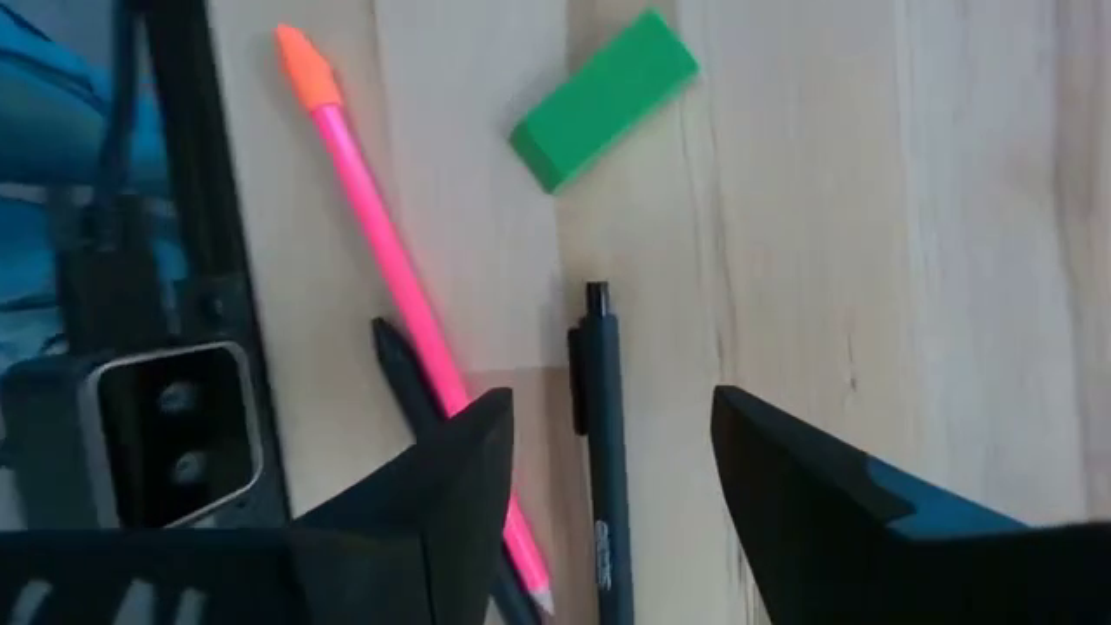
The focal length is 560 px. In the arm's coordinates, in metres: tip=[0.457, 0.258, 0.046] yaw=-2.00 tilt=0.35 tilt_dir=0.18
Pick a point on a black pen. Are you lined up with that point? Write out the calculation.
Black pen: at (592, 339)
Going straight down, the gripper lands at: (641, 370)
Error right in the picture ≈ -0.012 m
Error up in the picture ≈ 0.009 m
Picture right, in the arm's axes = (cos(yaw), sin(yaw)) = (cos(-2.00), sin(-2.00)) = (-0.416, -0.909)
Picture up, in the arm's axes = (-sin(yaw), cos(yaw)) = (0.909, -0.416)
Move = error right * picture right + error up * picture up = -0.012 * (-0.416, -0.909) + 0.009 * (0.909, -0.416) = (0.013, 0.007) m
New position = tip + move = (0.457, 0.258) + (0.013, 0.007) = (0.470, 0.265) m
Distance to move = sqrt(0.013^2 + 0.007^2) = 0.015 m
Lined up (within 0.02 m)? 0.015 < 0.02, so yes
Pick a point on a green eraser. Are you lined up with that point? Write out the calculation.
Green eraser: at (637, 70)
Going straight down, the gripper lands at: (641, 370)
Error right in the picture ≈ -0.001 m
Error up in the picture ≈ 0.076 m
Picture right, in the arm's axes = (cos(yaw), sin(yaw)) = (cos(-2.00), sin(-2.00)) = (-0.416, -0.909)
Picture up, in the arm's axes = (-sin(yaw), cos(yaw)) = (0.909, -0.416)
Move = error right * picture right + error up * picture up = -0.001 * (-0.416, -0.909) + 0.076 * (0.909, -0.416) = (0.070, -0.031) m
New position = tip + move = (0.457, 0.258) + (0.070, -0.031) = (0.527, 0.227) m
Distance to move = sqrt(0.070^2 + (-0.031)^2) = 0.077 m
Lined up (within 0.02 m)? 0.077 >= 0.02, so no
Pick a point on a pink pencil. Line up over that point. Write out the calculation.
Pink pencil: at (306, 66)
Going straight down, the gripper lands at: (641, 370)
Error right in the picture ≈ -0.091 m
Error up in the picture ≈ 0.084 m
Picture right, in the arm's axes = (cos(yaw), sin(yaw)) = (cos(-2.00), sin(-2.00)) = (-0.416, -0.909)
Picture up, in the arm's axes = (-sin(yaw), cos(yaw)) = (0.909, -0.416)
Move = error right * picture right + error up * picture up = -0.091 * (-0.416, -0.909) + 0.084 * (0.909, -0.416) = (0.114, 0.048) m
New position = tip + move = (0.457, 0.258) + (0.114, 0.048) = (0.571, 0.306) m
Distance to move = sqrt(0.114^2 + 0.048^2) = 0.124 m
Lined up before the move (within 0.02 m)? 0.124 >= 0.02, so no
